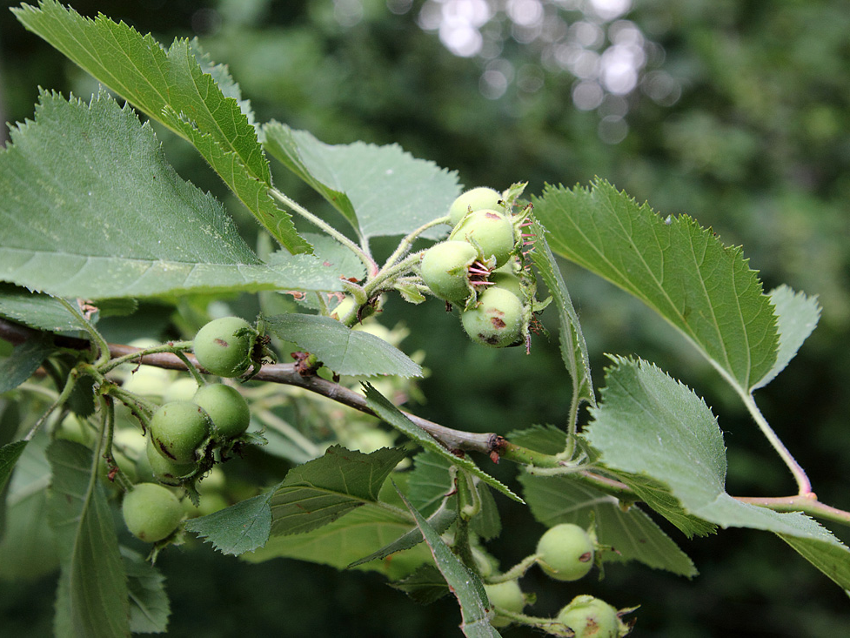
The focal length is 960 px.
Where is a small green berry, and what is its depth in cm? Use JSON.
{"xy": [151, 512], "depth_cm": 23.9}
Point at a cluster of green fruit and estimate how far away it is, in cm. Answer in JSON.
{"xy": [483, 267], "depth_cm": 21.2}
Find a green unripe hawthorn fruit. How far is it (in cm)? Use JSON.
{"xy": [449, 270], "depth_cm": 20.7}
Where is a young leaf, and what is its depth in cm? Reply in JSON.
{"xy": [110, 213], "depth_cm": 19.3}
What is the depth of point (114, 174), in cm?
20.0
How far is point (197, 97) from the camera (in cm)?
22.3
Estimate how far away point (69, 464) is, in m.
0.259
